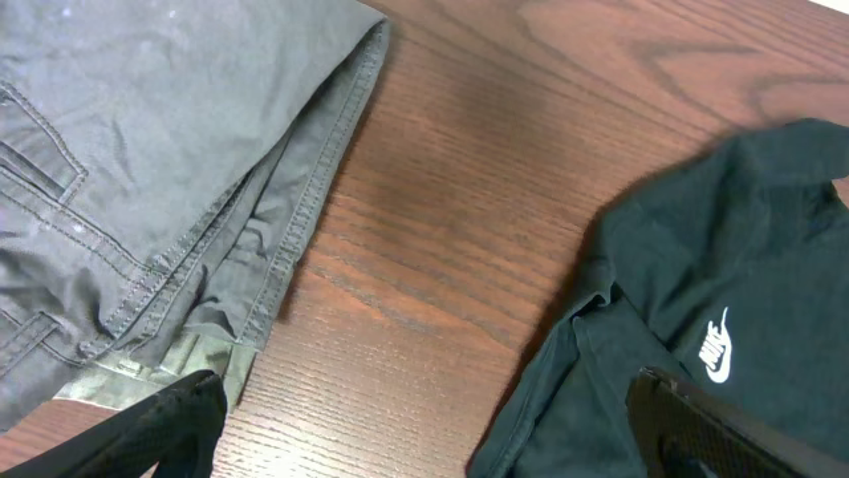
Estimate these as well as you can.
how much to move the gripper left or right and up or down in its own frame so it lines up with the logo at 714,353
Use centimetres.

The gripper should go 19.3 centimetres to the right and 12.3 centimetres down.

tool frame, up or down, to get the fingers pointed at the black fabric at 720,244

It's down in the gripper's frame.

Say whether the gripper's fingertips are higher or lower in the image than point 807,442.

In the image, the gripper's fingertips appear higher than point 807,442.

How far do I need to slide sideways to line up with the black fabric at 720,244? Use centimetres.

Looks like 20.3 centimetres to the right.

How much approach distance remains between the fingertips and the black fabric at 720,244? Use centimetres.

19.5 centimetres along the approach axis.

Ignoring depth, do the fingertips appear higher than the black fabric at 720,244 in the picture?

No.

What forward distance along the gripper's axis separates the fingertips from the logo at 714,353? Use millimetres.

About 154 millimetres along the axis.

